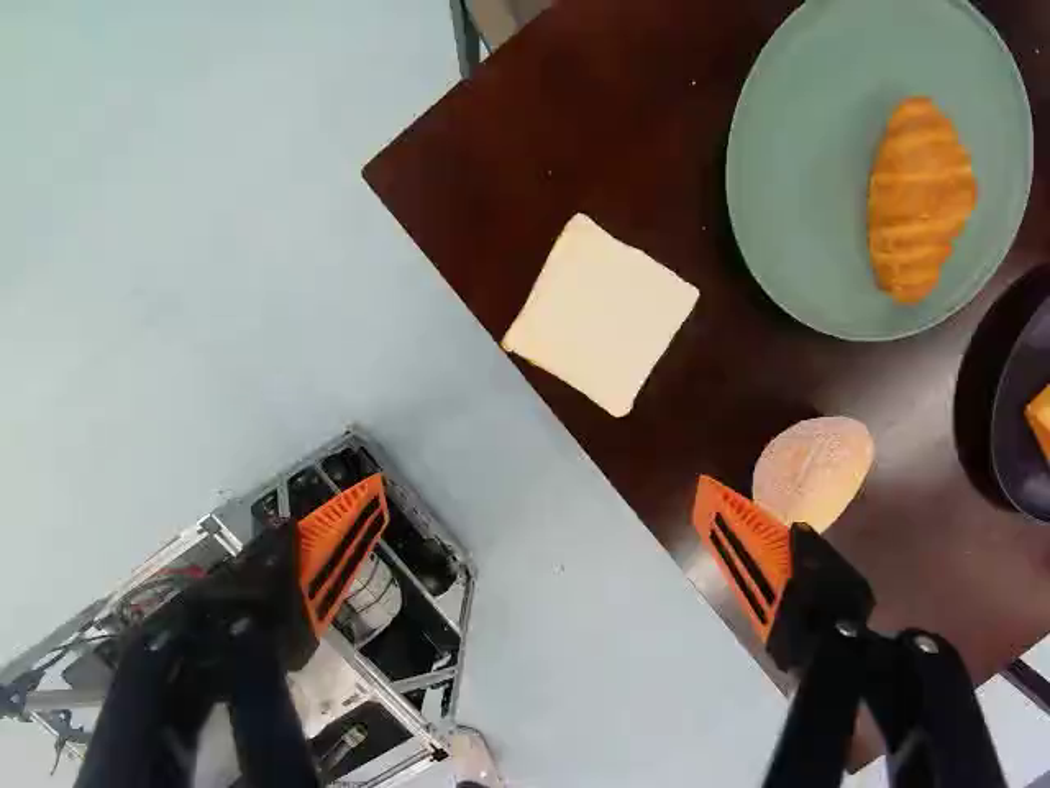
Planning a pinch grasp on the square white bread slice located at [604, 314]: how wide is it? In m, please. 0.11 m
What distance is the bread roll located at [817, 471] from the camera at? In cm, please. 29 cm
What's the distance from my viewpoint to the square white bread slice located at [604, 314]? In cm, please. 29 cm
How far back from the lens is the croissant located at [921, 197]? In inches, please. 10 in
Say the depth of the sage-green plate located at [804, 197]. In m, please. 0.29 m
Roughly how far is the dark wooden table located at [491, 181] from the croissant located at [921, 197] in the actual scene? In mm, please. 301 mm
